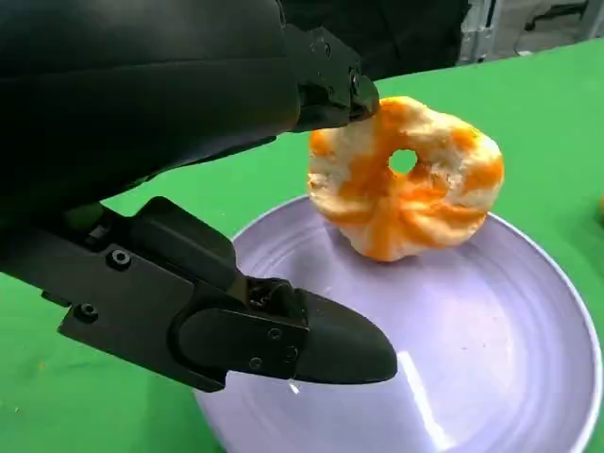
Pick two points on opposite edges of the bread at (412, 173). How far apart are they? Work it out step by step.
Physical span ≈ 9.6 cm
Edges: (310, 199), (500, 151)
Span in the image = √((500 − 310)² + (199 − 151)²) = 196 px
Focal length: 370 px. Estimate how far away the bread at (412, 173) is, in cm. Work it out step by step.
Distance = focal length × physical span / span in the image = 370 × 9.6 / 196 = 18.1 cm
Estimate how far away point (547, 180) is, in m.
0.290
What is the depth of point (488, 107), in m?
0.394
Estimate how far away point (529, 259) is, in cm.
20.6
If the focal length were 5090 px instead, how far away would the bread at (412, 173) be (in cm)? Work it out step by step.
Distance = focal length × physical span / span in the image = 5090 × 9.6 / 196 = 249.3 cm
